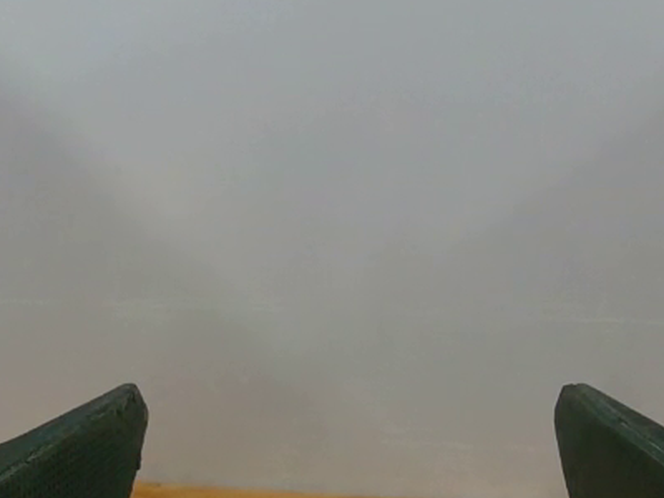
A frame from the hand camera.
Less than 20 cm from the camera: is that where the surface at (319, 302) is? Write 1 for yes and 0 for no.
0
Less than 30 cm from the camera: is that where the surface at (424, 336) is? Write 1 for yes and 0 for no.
0
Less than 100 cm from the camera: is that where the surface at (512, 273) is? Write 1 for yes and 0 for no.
1
